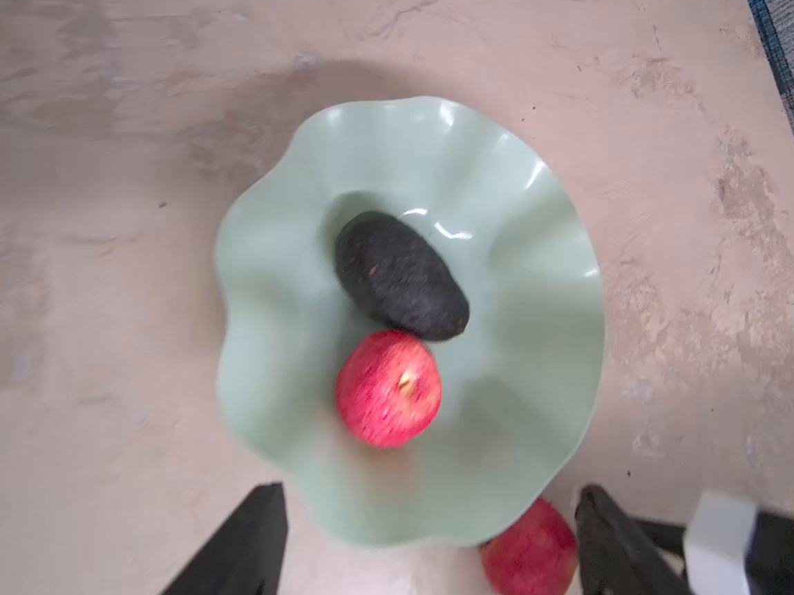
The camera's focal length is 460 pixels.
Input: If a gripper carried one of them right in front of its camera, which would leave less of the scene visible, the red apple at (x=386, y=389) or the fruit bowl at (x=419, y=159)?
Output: The fruit bowl.
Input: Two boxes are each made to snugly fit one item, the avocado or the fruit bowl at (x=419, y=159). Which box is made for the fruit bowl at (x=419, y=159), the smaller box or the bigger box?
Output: The bigger box.
